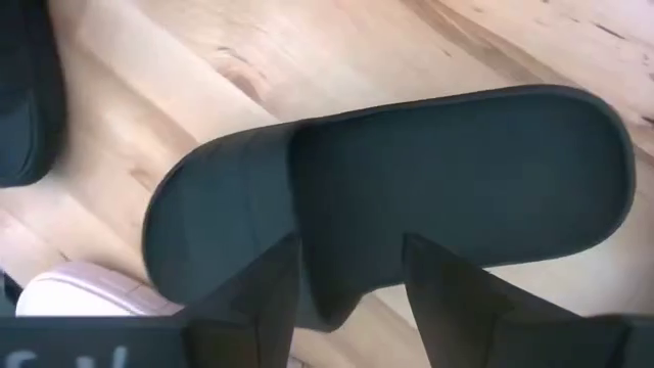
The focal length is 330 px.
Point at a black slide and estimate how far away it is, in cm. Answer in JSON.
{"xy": [492, 170], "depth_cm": 14.9}
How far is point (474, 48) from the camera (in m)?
0.163
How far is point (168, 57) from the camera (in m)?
0.204
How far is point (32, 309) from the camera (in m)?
0.225
